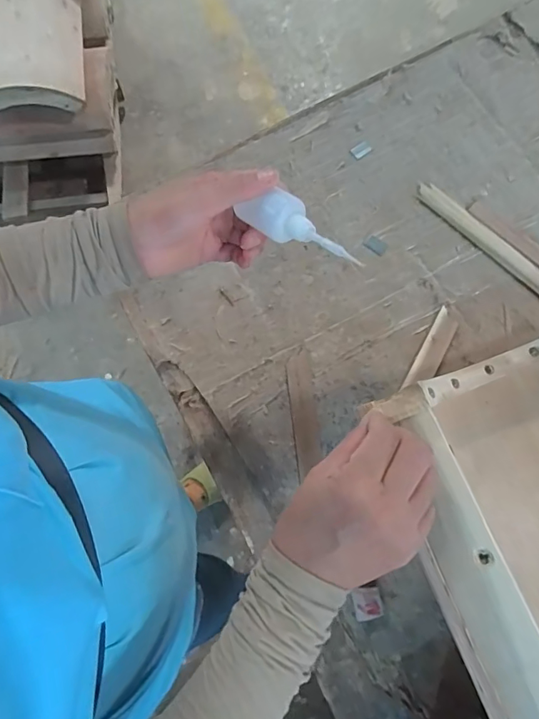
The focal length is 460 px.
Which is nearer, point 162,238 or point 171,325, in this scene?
point 162,238

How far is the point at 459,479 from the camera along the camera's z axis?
31.0cm

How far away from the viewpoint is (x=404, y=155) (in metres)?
0.540

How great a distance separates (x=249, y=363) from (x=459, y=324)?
0.224 meters

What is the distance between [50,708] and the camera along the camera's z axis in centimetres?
21.9

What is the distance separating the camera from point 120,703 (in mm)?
310

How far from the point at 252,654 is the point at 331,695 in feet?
0.665

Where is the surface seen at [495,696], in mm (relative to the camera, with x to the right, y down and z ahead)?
(140, 209, 289)

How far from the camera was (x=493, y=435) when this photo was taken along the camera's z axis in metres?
0.439

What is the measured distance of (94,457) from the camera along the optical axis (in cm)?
32.5

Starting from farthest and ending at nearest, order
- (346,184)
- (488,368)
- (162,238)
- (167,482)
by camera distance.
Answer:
1. (346,184)
2. (488,368)
3. (167,482)
4. (162,238)

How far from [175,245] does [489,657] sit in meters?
0.346

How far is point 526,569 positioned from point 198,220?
1.320ft

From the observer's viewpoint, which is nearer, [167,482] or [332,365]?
[167,482]

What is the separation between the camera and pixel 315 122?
0.545 meters

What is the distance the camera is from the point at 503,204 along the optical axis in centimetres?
52.1

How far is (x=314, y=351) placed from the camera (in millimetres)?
481

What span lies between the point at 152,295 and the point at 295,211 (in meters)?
0.225

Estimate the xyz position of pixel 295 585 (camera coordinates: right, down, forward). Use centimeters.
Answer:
(1.5, 13.5, 27.9)

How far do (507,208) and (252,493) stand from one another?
41.8cm

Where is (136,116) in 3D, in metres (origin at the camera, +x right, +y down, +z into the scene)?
(-0.447, -0.817, 1.557)

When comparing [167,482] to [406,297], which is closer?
[167,482]

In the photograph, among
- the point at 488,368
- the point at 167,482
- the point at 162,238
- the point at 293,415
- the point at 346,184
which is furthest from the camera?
the point at 346,184
